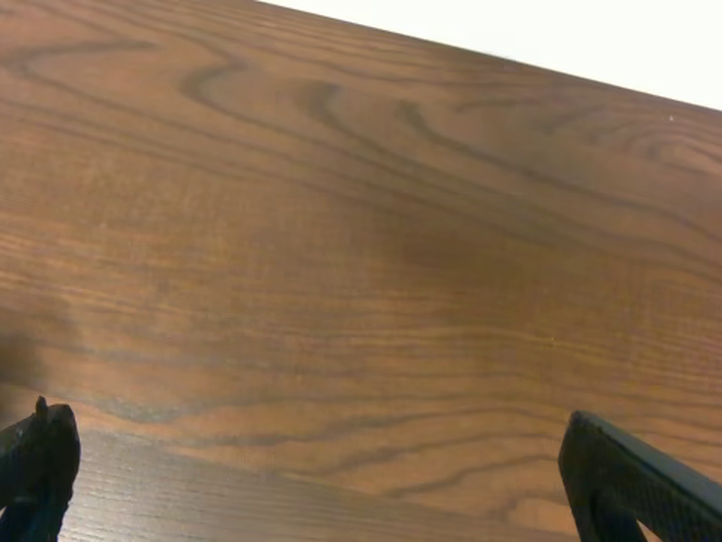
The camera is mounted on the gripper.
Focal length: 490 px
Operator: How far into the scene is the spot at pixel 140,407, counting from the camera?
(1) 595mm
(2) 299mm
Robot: (2)
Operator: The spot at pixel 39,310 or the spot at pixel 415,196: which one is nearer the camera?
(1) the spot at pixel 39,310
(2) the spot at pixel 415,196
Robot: (1)
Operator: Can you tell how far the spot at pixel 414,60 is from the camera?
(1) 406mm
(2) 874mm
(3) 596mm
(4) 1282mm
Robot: (1)
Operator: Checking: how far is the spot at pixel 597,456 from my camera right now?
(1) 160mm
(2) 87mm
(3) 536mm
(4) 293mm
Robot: (2)
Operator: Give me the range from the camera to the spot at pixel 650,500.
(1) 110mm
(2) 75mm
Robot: (2)
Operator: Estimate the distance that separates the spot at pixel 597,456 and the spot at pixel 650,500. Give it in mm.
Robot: 13mm
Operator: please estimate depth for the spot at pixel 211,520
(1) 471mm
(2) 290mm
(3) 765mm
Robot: (2)
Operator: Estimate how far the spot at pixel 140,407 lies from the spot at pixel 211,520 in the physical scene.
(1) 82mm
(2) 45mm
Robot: (1)
